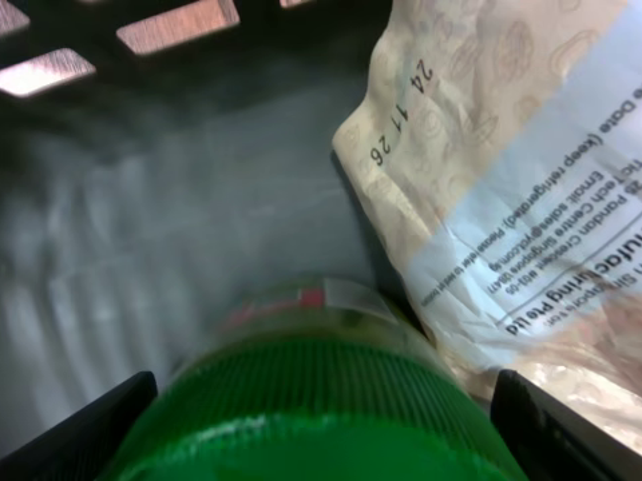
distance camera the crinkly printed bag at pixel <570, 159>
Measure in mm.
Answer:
About 61 mm
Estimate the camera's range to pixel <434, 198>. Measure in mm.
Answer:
About 78 mm
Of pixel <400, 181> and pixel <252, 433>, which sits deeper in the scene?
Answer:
Pixel <400, 181>
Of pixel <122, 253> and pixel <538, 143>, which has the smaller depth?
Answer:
Pixel <538, 143>
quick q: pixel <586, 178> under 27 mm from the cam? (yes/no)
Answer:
No
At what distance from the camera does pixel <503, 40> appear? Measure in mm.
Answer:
About 61 mm
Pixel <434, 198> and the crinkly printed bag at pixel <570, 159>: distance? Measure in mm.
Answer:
About 23 mm
